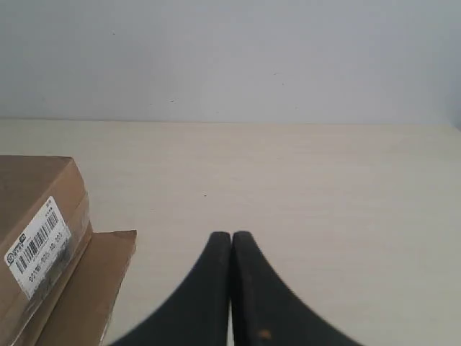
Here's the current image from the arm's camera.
the box at (44, 200) lateral position vs fingertips: 6.2 in left
TCP to the box at (44, 200) along tool axis: 7.0 in
